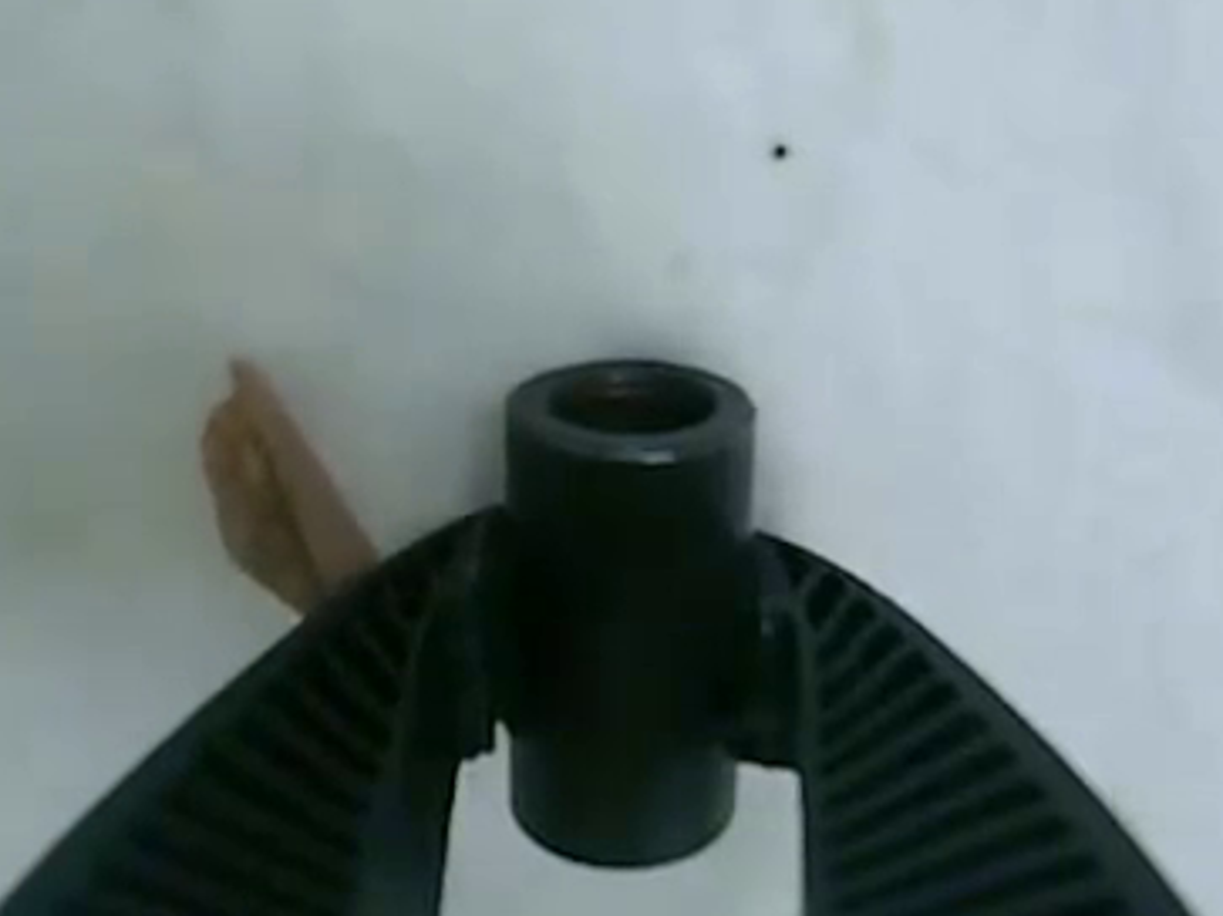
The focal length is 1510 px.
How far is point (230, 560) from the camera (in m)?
0.12
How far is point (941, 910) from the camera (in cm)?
8.6
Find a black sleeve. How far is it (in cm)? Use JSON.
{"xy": [628, 553], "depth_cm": 10.5}
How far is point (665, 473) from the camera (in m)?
0.10
